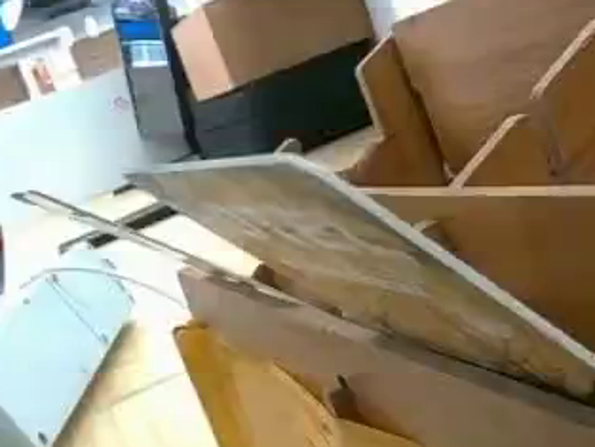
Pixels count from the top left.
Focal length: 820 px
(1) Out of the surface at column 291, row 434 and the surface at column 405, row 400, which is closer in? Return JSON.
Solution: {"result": "surface at column 405, row 400"}
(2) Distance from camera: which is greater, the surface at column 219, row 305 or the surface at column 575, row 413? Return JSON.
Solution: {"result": "surface at column 219, row 305"}
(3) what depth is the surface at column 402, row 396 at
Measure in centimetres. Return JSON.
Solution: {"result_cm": 12.4}
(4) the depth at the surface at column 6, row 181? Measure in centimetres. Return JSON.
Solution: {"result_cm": 150.1}
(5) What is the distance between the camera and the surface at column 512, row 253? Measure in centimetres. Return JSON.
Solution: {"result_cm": 12.5}
